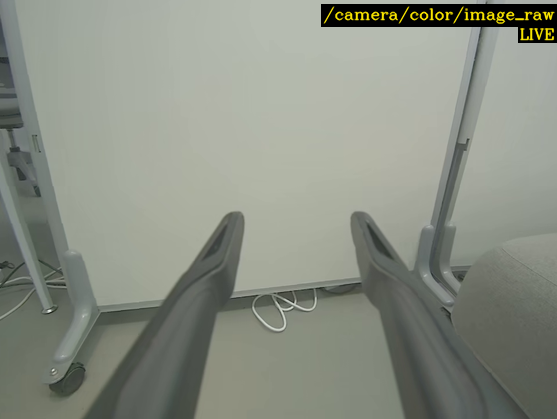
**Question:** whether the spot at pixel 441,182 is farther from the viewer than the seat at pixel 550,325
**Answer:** Yes.

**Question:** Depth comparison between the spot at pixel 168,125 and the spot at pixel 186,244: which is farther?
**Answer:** The spot at pixel 186,244.

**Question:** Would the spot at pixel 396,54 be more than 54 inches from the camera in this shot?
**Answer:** No.

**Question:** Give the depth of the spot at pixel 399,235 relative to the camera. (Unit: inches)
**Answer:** 32.2 inches.

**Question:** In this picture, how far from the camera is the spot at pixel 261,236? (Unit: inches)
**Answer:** 29.8 inches.

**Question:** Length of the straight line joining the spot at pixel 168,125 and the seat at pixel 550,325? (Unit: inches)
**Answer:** 31.0 inches.

